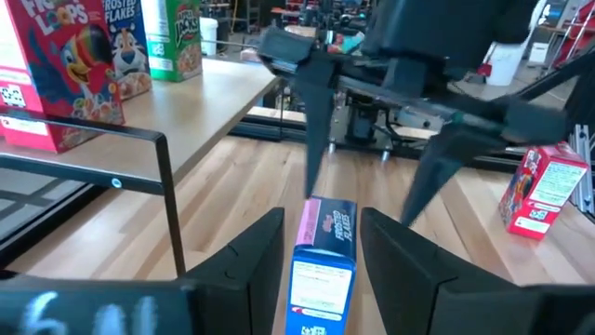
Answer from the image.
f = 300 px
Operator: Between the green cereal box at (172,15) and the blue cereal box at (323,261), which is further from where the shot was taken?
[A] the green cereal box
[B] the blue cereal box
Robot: [A] the green cereal box
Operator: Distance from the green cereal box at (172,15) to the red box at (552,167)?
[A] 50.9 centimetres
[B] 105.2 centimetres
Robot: [A] 50.9 centimetres
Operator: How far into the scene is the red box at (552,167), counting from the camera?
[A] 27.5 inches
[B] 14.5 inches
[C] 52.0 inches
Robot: [B] 14.5 inches
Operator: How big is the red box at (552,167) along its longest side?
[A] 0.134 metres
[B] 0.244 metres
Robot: [A] 0.134 metres
